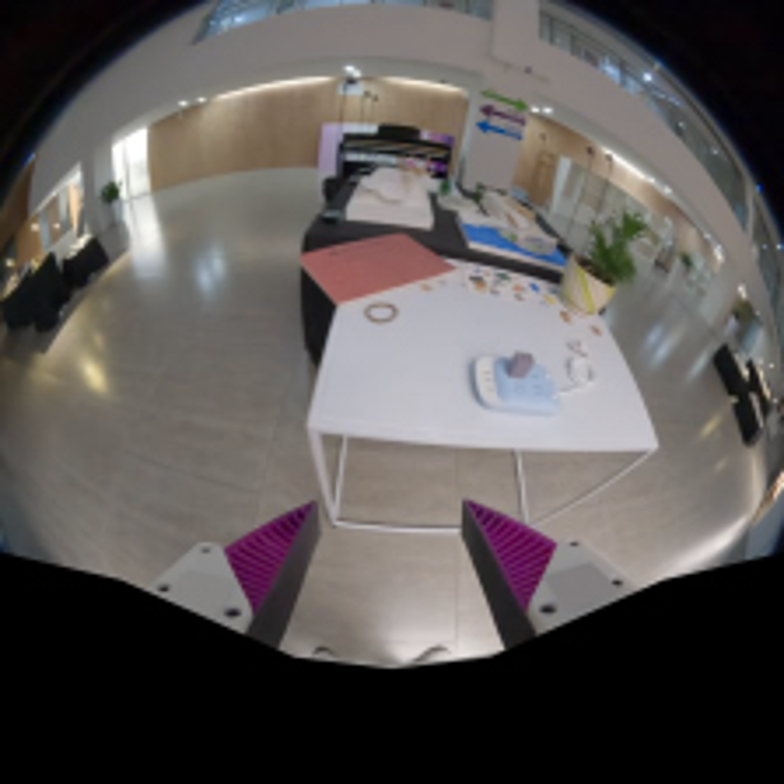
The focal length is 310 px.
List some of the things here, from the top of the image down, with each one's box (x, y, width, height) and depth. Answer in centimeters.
1. potted green plant: [560, 210, 91, 105], 68.1 cm
2. blue tray: [462, 224, 105, 46], 103.2 cm
3. red mat: [301, 234, 154, 70], 73.7 cm

